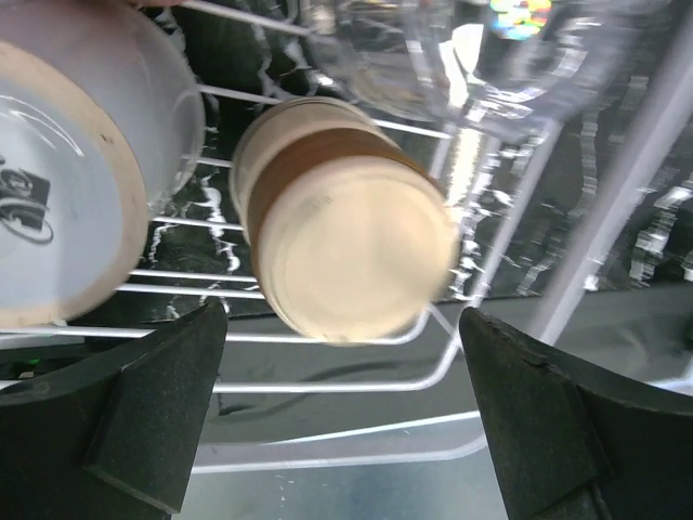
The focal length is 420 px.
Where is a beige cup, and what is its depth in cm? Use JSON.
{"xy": [350, 230], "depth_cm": 12.4}
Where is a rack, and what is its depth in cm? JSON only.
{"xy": [667, 108], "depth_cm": 12.3}
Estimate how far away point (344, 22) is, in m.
0.129
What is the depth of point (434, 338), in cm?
31.1
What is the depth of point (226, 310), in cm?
25.8
